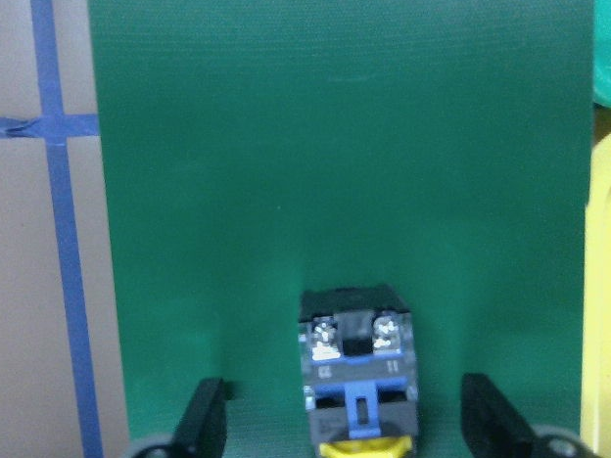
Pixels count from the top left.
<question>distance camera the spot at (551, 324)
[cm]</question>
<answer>about 14.2 centimetres</answer>
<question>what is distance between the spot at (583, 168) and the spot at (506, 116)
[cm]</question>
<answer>about 2.8 centimetres</answer>
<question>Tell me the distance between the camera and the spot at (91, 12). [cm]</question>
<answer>about 13.2 centimetres</answer>
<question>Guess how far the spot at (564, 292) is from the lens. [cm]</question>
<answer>about 14.0 centimetres</answer>
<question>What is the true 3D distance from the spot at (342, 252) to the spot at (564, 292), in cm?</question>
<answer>about 7.0 centimetres</answer>
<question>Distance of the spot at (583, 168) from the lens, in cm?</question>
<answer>about 13.6 centimetres</answer>
